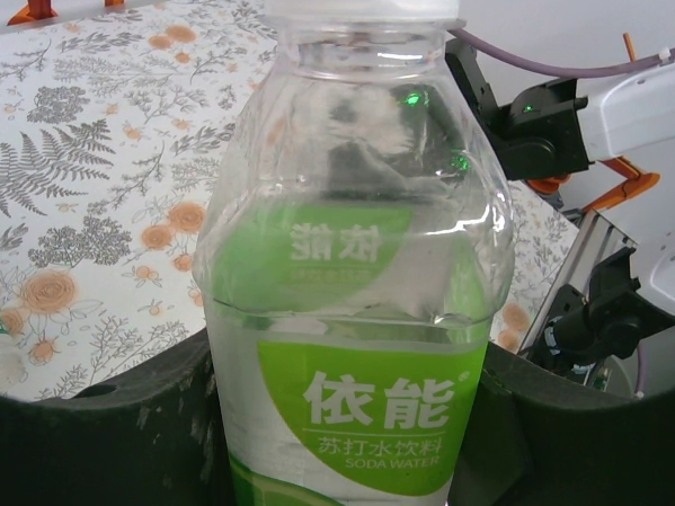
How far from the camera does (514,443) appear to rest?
7.1 centimetres

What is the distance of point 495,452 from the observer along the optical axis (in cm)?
7.8

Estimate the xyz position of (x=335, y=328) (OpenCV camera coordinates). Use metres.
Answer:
(0.000, 0.013, 0.078)

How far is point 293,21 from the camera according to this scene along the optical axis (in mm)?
78

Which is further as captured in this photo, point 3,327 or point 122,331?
point 122,331

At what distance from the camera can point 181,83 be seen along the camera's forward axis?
1.897 feet

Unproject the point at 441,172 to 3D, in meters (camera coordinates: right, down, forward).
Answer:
(0.019, -0.014, 0.079)

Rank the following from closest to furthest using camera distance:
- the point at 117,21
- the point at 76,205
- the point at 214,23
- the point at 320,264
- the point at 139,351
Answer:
the point at 320,264 < the point at 139,351 < the point at 76,205 < the point at 117,21 < the point at 214,23

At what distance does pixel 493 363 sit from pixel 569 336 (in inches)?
19.01

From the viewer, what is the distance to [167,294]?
0.417m

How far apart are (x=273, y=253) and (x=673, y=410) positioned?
5.7 centimetres

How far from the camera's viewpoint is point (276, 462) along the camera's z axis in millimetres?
90

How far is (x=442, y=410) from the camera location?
0.274 ft

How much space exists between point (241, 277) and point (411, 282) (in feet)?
0.097

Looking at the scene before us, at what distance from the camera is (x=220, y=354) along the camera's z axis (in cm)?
8.6

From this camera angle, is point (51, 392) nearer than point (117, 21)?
Yes

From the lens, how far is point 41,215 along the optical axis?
41.6cm

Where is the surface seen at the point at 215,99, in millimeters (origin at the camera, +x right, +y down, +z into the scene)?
(-162, -204, 584)

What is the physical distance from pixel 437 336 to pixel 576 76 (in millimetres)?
365

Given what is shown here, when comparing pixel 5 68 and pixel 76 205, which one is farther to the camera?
pixel 5 68

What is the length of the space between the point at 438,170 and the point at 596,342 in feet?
1.628

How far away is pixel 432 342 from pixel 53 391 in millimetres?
371

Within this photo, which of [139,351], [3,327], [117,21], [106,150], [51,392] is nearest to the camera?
[3,327]
